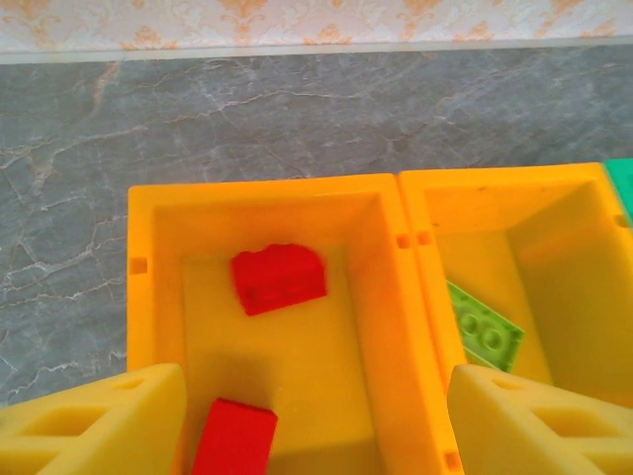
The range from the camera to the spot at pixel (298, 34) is 31 cm.
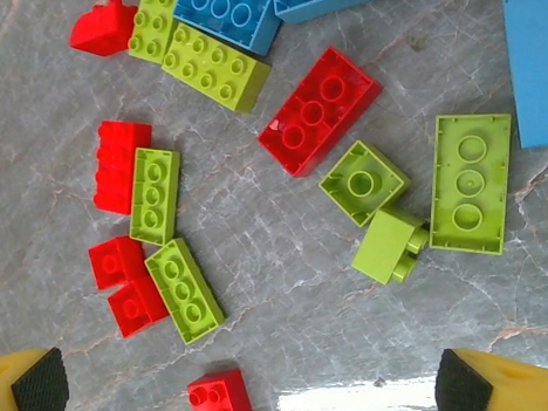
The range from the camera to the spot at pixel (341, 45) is 25 cm.
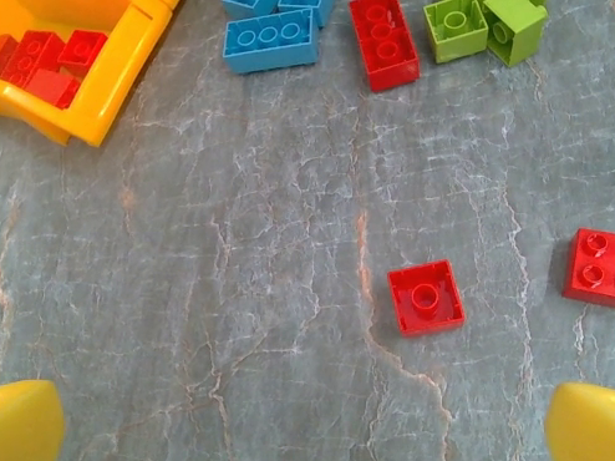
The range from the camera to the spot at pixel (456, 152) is 29 cm.
